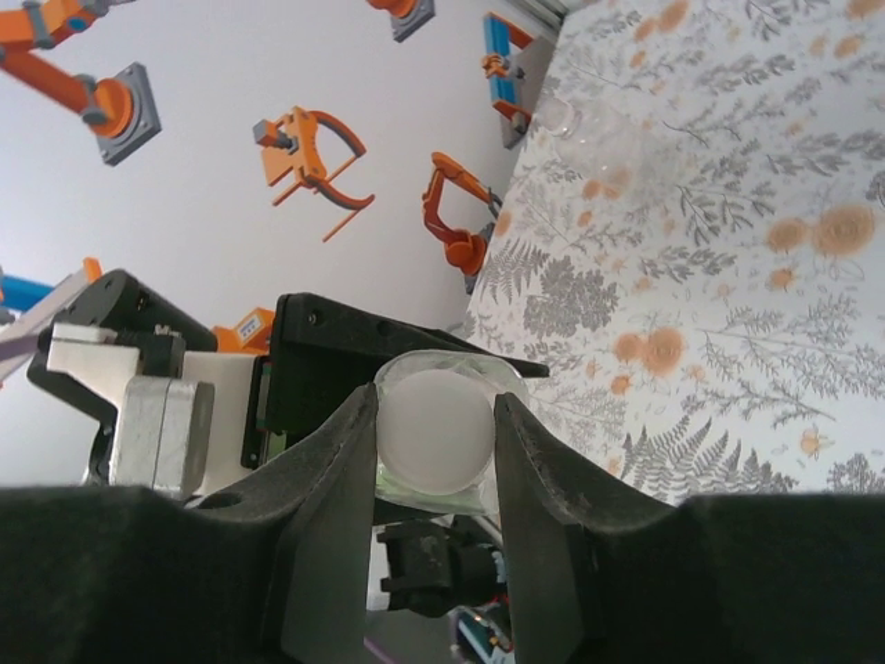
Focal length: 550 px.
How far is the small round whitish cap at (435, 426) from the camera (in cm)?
14.2
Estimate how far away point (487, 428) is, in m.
0.144
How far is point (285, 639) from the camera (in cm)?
6.7
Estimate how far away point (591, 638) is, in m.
0.062
